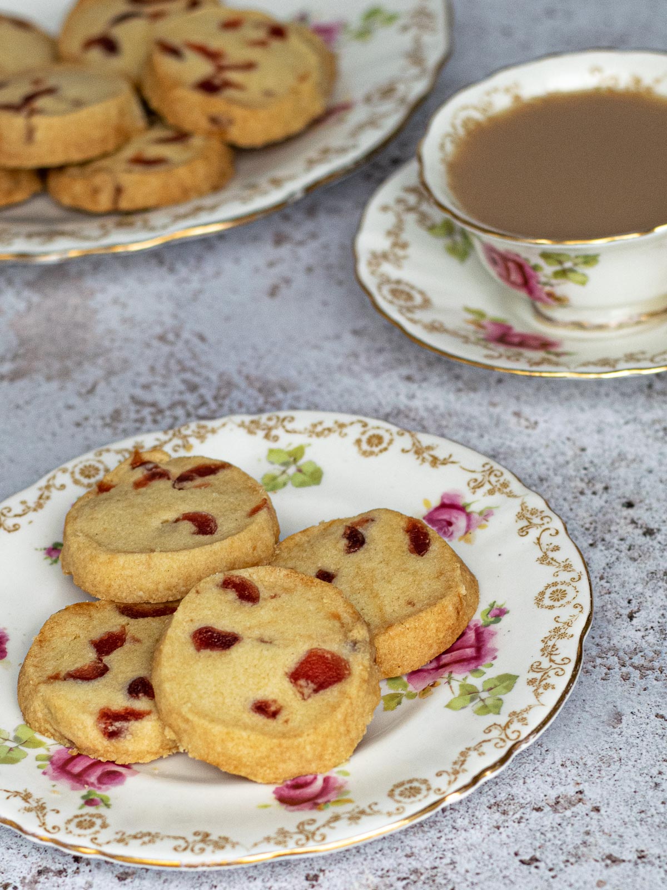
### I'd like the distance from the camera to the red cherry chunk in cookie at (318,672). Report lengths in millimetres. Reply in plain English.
The distance from the camera to the red cherry chunk in cookie at (318,672) is 410 millimetres.

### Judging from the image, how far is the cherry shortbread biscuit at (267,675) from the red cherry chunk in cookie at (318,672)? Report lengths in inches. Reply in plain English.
The red cherry chunk in cookie at (318,672) lies at a distance from the cherry shortbread biscuit at (267,675) of about 0.5 inches.

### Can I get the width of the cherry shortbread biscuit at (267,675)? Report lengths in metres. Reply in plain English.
The physical width of the cherry shortbread biscuit at (267,675) comes out to 0.058 metres.

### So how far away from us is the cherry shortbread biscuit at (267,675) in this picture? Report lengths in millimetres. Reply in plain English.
Looking through the camera, the cherry shortbread biscuit at (267,675) is about 409 millimetres away.

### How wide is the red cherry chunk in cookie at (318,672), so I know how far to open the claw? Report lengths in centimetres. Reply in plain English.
The width of the red cherry chunk in cookie at (318,672) is 1.5 centimetres.

